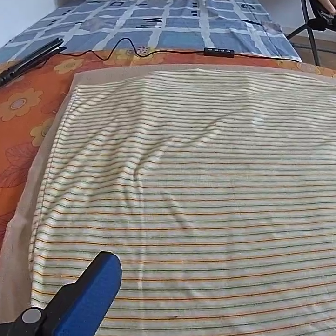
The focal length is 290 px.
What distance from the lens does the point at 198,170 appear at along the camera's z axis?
0.333 meters

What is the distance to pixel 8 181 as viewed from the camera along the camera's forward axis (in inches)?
13.94

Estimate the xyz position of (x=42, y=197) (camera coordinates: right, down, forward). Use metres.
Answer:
(-0.148, 0.032, 0.310)

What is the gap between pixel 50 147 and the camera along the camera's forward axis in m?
0.379

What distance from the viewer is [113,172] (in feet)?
1.089

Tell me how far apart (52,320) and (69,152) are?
0.313 meters

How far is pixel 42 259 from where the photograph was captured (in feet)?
0.842

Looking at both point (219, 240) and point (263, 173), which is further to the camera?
point (263, 173)

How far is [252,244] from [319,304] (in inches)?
3.52

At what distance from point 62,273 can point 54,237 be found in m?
0.042

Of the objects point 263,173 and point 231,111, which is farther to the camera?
point 231,111

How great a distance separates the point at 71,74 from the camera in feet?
1.815

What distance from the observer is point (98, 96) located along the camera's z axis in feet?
1.479

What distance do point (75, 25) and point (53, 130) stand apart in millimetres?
641

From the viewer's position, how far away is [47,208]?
300 mm

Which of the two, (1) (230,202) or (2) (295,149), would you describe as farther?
(2) (295,149)

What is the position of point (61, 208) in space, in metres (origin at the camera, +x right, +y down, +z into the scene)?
(-0.119, 0.042, 0.299)
